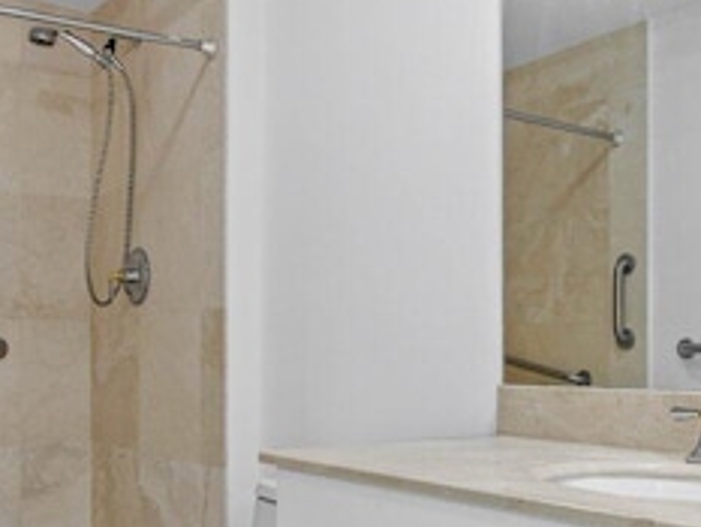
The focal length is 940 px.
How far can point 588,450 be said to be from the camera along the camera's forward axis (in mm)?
1609

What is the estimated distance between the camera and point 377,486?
127cm

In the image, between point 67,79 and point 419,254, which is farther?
point 67,79

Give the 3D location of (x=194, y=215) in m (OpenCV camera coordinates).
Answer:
(-0.44, -0.13, 2.62)

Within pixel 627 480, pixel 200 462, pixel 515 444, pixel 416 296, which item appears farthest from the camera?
pixel 200 462

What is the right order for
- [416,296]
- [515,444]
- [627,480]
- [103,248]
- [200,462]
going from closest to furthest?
[627,480], [515,444], [416,296], [200,462], [103,248]

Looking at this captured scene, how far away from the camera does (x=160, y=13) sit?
2911mm

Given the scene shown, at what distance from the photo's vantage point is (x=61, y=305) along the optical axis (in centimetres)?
317

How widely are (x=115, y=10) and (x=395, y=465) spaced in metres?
2.33

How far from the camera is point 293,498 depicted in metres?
1.45

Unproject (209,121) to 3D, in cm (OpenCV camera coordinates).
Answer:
(-39, -37, 260)

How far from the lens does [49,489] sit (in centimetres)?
305

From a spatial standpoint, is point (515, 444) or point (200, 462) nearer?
point (515, 444)

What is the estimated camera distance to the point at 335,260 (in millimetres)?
2244

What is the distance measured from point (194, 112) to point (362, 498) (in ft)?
5.38

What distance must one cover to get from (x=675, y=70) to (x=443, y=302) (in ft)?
2.00

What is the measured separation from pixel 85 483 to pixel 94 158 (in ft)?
3.69

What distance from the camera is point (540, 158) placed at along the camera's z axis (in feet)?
6.11

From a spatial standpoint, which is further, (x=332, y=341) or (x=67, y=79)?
(x=67, y=79)

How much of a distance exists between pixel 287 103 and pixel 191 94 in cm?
38

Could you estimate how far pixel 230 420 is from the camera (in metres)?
2.42

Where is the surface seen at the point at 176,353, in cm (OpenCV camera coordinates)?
(-51, 27, 267)

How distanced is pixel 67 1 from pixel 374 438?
202cm
